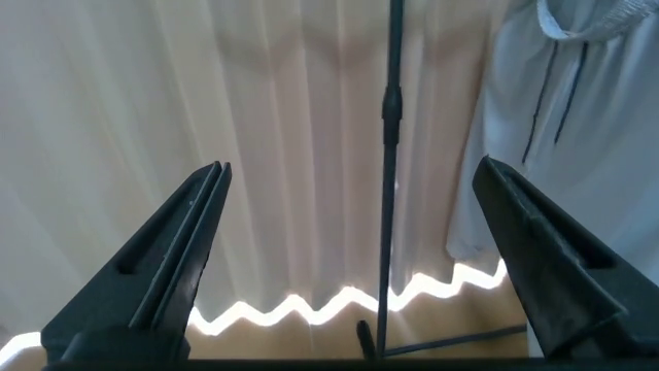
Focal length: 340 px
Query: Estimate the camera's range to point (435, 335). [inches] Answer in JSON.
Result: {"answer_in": 33.5}
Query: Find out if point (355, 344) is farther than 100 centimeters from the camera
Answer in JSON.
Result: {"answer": false}
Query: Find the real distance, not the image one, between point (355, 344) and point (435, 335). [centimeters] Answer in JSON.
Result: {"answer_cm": 21.5}
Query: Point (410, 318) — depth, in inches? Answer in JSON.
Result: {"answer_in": 34.8}
